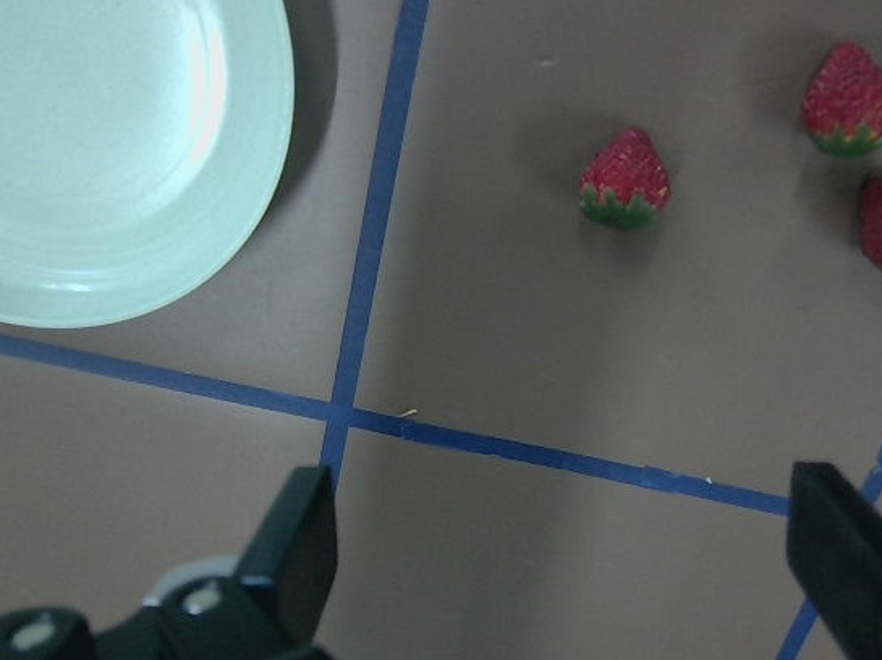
Reading the photo left to right like a line of English text, do you come to the strawberry at 853,101 before or after the photo's centre?
A: after
B: before
A
Where should a robot be, right or left of the plate at 133,65, to push it away from the side edge of the picture it's nearest?
A: right
B: left
B
Which side of the image centre is crowded by the strawberry at 853,101, right or left?
A: left
B: right
B
